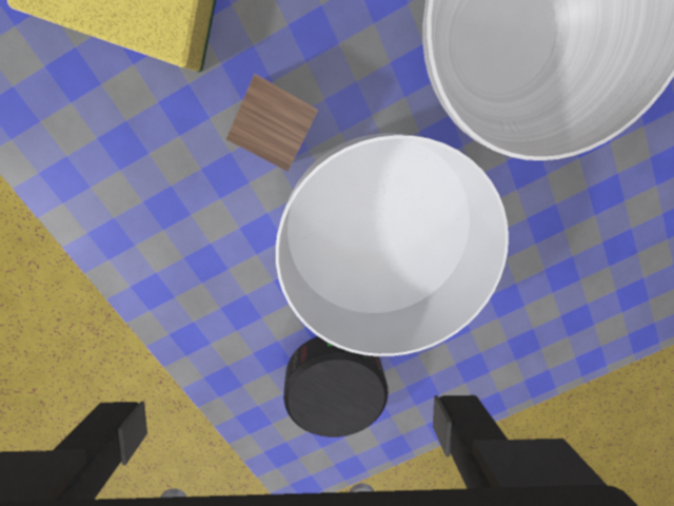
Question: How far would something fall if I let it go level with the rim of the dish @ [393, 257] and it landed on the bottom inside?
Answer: ~2 inches

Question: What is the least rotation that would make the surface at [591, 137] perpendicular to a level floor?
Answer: ~8 degrees

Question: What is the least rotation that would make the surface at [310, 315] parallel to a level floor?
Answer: ~89 degrees

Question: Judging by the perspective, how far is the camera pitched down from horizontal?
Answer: ~69 degrees

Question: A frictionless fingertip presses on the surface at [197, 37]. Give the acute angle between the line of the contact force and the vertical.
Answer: ~90 degrees

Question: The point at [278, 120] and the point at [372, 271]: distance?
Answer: ~5 inches

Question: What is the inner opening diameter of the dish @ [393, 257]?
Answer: ~6 inches

